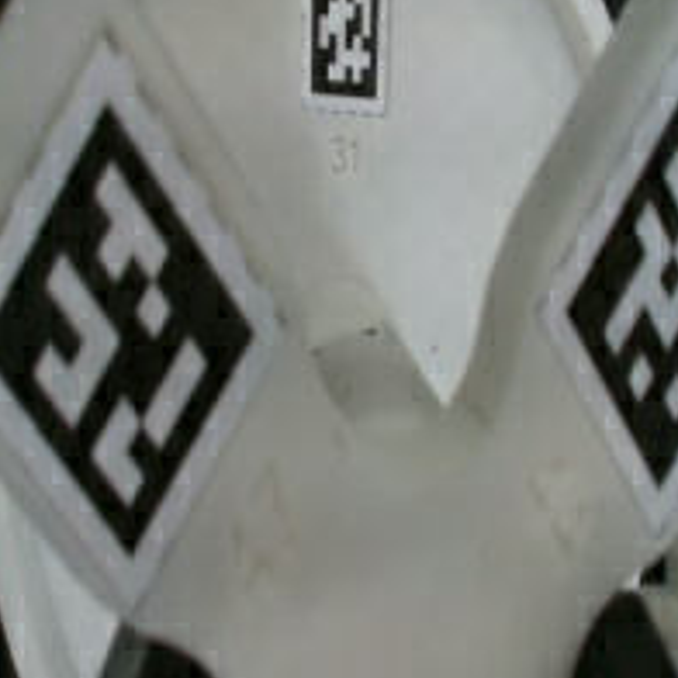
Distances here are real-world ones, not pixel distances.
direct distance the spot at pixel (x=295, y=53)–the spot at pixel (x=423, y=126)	2 in.
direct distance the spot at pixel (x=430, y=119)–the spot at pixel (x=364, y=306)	2 in.
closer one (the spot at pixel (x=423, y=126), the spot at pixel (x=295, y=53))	The spot at pixel (x=295, y=53).
